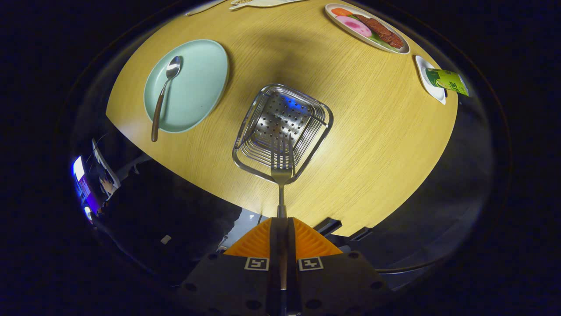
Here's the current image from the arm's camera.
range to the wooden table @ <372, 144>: 9 in
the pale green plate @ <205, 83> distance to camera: 7 in
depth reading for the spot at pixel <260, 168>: 10 in
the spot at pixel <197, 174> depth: 10 in
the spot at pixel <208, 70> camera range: 7 in
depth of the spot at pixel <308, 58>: 7 in
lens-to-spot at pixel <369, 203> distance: 12 in
